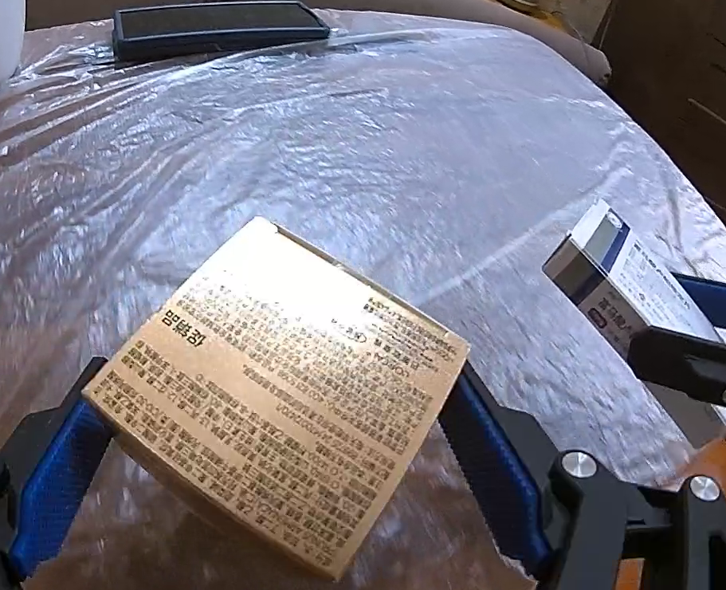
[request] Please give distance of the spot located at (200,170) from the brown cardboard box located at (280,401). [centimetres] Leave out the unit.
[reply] 17.9
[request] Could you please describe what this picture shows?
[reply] The picture shows a printed box between the blue-padded fingers of a gripper above a covered surface, with a smaller box near another gripper part at the right and a dark flat object at the back.
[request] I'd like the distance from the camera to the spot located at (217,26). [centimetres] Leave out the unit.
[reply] 29.3
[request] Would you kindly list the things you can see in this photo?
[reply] I can see a gold-brown box with printed text, a white and blue box, a dark flat rectangular object, black and blue gripper parts, and a surface covered with a shiny sheet.
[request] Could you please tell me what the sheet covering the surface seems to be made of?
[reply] It seems to be made of thin, clear plastic.
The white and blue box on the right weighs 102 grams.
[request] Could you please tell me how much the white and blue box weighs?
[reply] The white and blue box weighs 102 grams.
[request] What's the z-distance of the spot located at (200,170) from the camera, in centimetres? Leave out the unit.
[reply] 22.9
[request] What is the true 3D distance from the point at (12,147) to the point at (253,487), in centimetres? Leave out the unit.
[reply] 23.7
